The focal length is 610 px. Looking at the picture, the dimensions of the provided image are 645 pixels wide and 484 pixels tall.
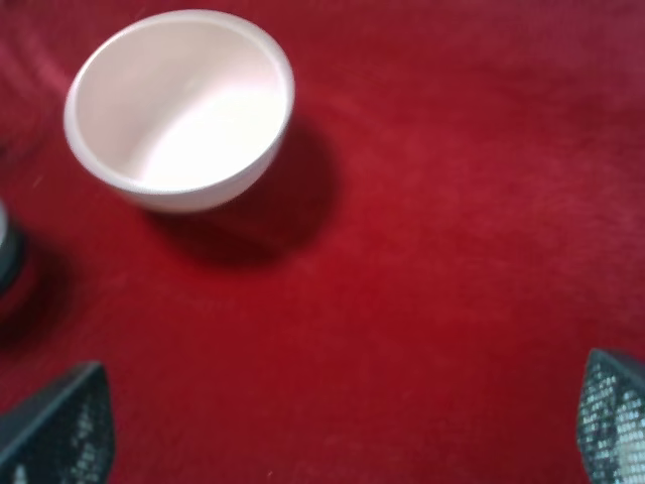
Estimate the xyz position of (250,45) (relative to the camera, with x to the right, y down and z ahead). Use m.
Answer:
(-0.054, -0.142, 0.446)

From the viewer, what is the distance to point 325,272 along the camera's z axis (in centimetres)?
43.7

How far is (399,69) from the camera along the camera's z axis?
522 millimetres

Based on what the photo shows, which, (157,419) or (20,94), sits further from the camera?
(20,94)

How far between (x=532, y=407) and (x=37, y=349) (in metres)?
0.328

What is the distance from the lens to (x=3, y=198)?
470 millimetres

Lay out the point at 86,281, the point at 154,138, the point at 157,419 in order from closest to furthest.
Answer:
the point at 157,419
the point at 86,281
the point at 154,138

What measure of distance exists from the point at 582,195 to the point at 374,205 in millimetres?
156

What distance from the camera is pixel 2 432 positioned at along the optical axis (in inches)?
3.24

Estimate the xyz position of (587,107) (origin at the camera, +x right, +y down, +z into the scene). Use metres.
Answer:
(0.213, -0.109, 0.502)

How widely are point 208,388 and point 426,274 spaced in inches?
6.65

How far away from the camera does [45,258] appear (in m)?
0.447

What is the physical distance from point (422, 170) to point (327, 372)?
17.5 centimetres

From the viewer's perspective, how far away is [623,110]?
1.645ft

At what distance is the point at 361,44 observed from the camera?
53.4 centimetres

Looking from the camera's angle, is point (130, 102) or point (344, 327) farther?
point (130, 102)

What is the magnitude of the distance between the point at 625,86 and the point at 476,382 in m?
0.288

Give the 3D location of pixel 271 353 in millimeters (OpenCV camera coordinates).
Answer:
(-36, 74, 412)

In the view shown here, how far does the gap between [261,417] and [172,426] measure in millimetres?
56

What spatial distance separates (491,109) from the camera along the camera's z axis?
1.648ft

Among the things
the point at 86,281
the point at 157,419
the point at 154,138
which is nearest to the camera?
the point at 157,419

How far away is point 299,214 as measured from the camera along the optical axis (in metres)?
0.459
